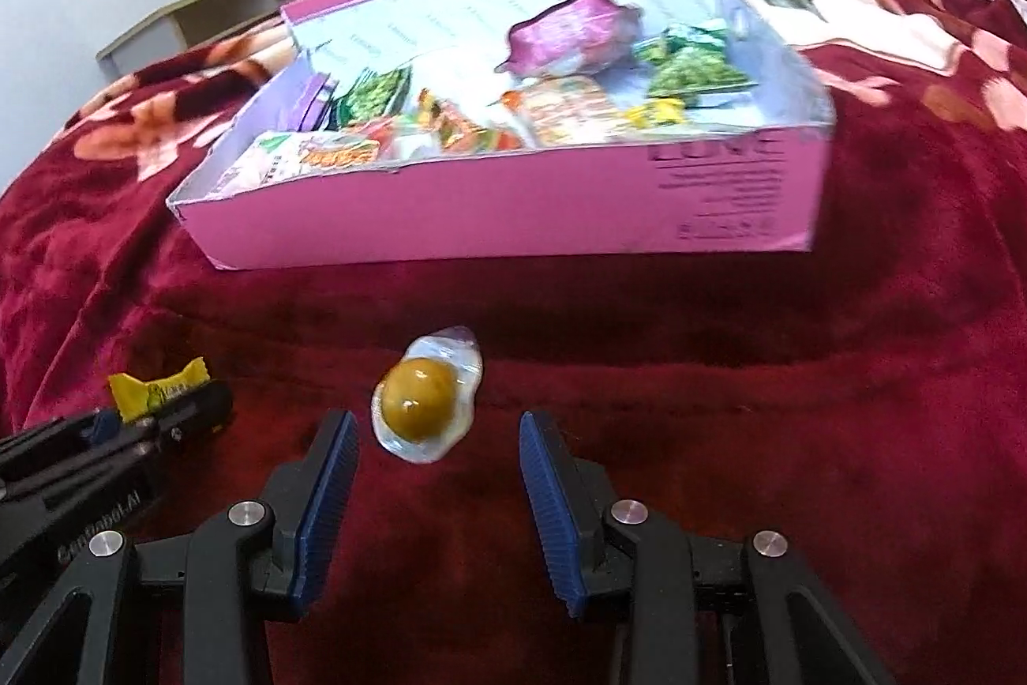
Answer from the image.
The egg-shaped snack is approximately 3.1 cm in width.
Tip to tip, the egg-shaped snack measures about 4.7 cm.
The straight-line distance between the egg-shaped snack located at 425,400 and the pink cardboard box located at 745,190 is 12.2 cm.
